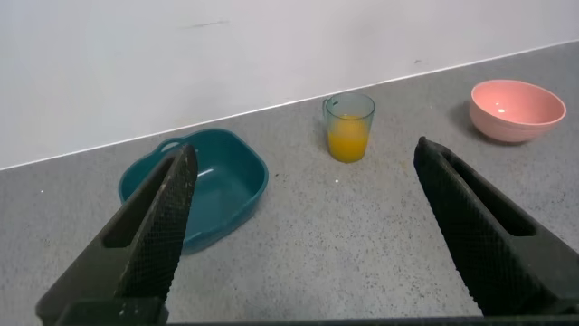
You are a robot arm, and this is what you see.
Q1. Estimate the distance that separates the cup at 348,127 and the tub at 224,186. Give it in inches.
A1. 9.8 inches

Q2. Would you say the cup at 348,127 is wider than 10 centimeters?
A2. no

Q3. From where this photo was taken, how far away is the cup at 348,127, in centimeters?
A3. 49.4 centimeters

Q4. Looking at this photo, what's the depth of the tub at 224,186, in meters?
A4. 0.546 meters

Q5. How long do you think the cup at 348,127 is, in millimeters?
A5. 129 millimeters

